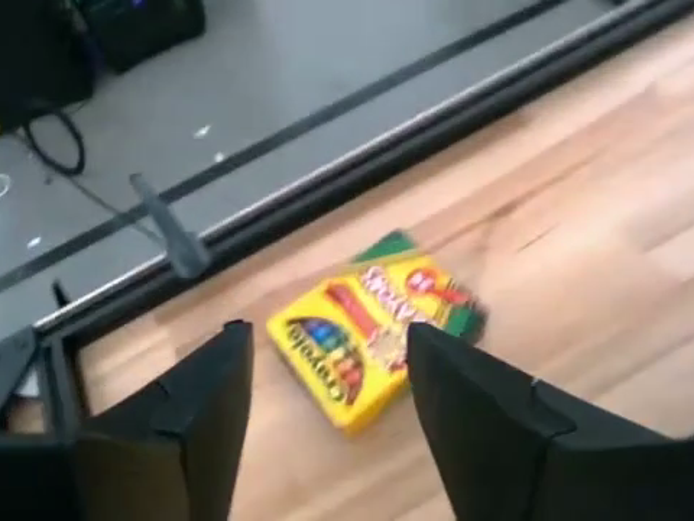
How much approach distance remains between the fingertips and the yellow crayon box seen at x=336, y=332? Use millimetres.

131

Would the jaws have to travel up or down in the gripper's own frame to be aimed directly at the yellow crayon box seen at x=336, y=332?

down

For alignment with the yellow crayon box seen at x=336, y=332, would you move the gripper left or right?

right

